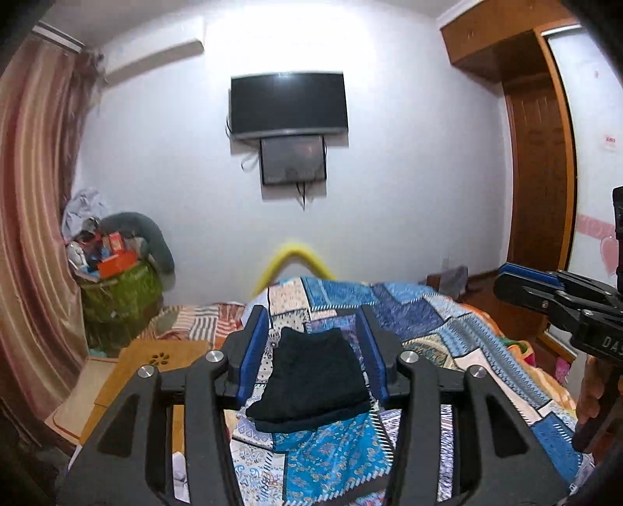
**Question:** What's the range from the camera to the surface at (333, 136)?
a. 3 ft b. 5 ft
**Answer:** b

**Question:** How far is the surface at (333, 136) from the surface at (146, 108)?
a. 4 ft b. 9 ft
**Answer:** a

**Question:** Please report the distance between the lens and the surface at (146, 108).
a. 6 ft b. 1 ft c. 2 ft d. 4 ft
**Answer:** d

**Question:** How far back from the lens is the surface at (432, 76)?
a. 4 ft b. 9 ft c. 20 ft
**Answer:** a

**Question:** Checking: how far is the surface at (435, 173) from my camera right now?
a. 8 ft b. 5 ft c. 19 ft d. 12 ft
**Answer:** b

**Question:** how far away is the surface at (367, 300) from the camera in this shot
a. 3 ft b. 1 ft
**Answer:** a

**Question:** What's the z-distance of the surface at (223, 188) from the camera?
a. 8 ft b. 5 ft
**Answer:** b

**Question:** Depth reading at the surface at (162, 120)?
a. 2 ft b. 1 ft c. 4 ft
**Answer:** c

